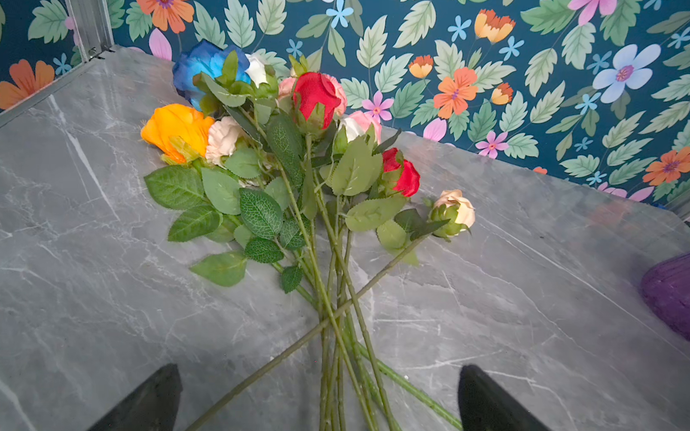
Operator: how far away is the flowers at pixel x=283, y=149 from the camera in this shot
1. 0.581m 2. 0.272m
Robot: 2.
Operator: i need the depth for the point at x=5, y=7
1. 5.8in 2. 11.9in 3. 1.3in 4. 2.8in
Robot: 2.
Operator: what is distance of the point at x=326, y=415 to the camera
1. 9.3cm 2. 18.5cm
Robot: 2.
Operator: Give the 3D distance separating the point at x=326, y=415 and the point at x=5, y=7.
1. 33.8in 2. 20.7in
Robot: 2.
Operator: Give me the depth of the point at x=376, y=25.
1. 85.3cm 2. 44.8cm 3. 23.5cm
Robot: 2.
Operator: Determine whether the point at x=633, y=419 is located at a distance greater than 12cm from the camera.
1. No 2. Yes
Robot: 2.
